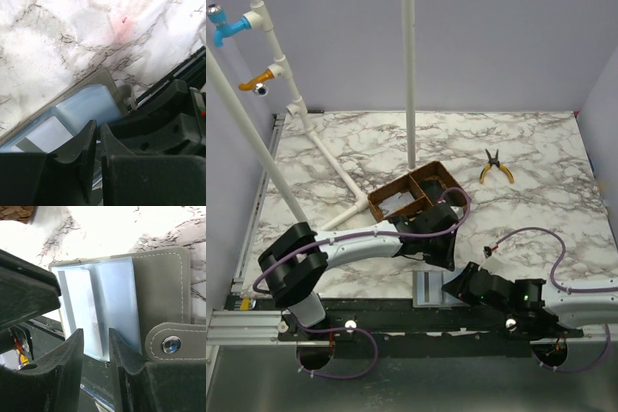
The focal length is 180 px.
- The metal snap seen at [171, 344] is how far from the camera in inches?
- 4.0 inches.
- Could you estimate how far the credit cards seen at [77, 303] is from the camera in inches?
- 6.8 inches.
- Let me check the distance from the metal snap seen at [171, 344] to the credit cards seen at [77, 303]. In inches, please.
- 3.9 inches.
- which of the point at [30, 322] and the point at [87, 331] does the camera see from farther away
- The point at [30, 322].
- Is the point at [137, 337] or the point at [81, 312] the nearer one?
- The point at [137, 337].
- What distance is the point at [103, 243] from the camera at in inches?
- 5.7 inches.
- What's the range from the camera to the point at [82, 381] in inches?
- 9.9 inches.
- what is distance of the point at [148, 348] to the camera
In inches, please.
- 4.2 inches.
